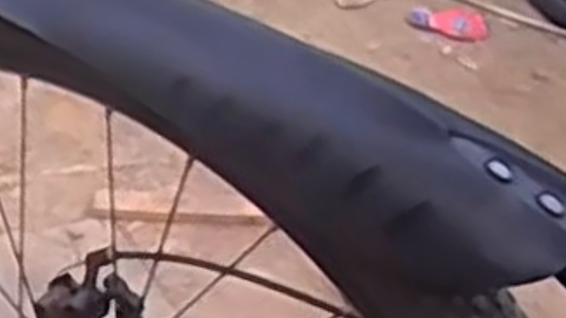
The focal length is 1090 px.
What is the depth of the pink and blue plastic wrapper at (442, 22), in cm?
177.2
